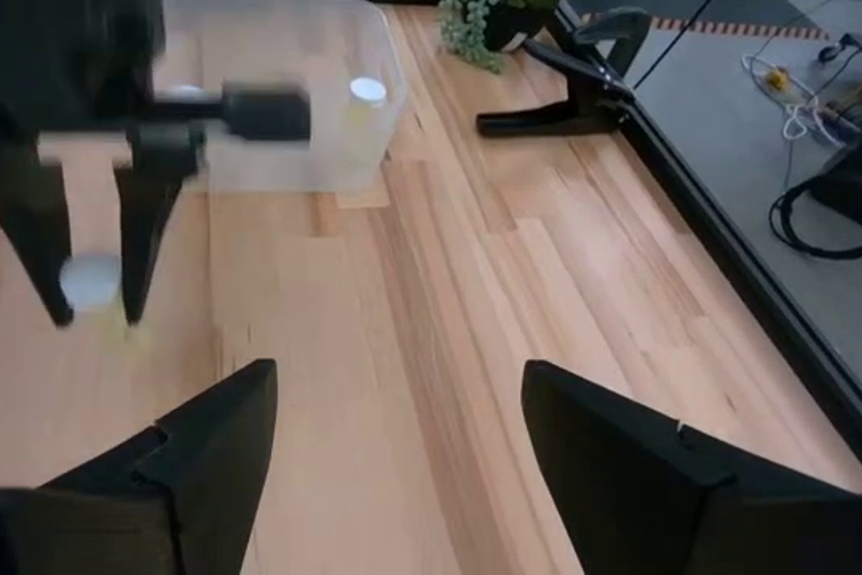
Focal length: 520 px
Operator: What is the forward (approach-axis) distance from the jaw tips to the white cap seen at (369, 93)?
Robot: About 29.3 cm.
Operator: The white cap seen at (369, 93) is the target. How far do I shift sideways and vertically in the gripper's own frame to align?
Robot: Left by 0.3 cm / up by 5.8 cm.
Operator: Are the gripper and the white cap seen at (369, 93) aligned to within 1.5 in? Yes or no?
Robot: No.
